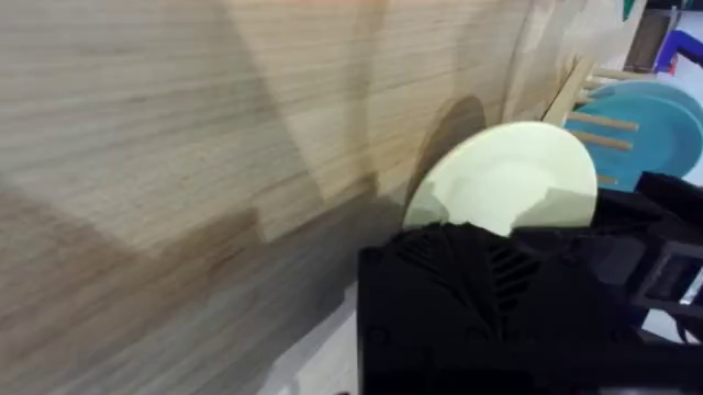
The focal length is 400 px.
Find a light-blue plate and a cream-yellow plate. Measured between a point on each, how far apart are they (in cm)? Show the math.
Light-blue plate: pixel (667, 138), depth ≈ 35.0 cm
Cream-yellow plate: pixel (511, 181), depth ≈ 19.3 cm
Difference in the image plane ≈ 20.6 cm
Depth difference = 35.0 - 19.3 = 15.7 cm
Total distance = sqrt(difference in the image plane^2 + depth difference^2) = sqrt(20.6^2 + 15.7^2) = 25.9 cm
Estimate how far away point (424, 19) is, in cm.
15.2
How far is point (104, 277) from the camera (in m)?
0.09
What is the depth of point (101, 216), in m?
0.08
